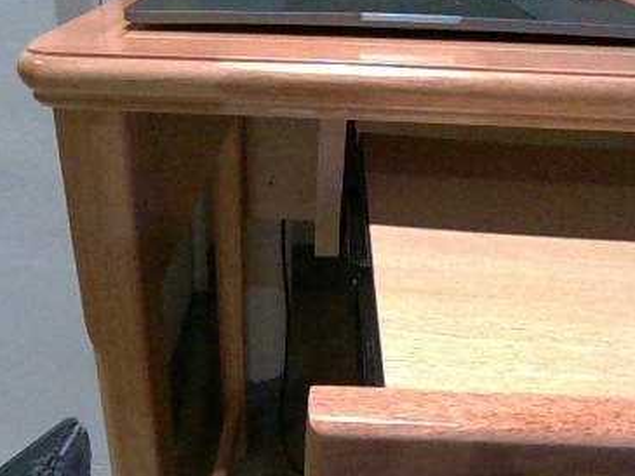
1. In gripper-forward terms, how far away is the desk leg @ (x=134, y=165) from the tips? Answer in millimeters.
269 millimeters
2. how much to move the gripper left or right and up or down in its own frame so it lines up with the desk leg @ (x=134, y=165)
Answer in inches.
left: 3.7 inches; down: 1.9 inches
